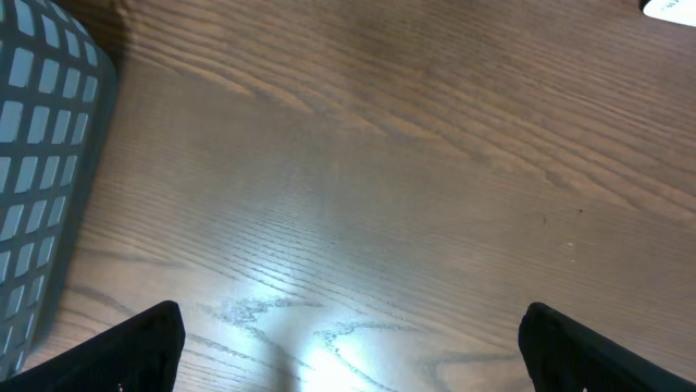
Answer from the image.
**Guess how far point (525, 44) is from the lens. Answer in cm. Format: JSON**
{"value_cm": 34.7}

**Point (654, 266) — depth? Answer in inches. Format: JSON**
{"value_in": 14.6}

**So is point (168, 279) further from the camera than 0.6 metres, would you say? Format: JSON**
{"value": false}

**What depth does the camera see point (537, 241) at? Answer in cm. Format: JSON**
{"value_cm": 36.4}

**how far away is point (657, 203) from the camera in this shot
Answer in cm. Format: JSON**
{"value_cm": 36.4}

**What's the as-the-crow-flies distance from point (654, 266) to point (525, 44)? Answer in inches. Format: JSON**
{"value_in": 10.6}

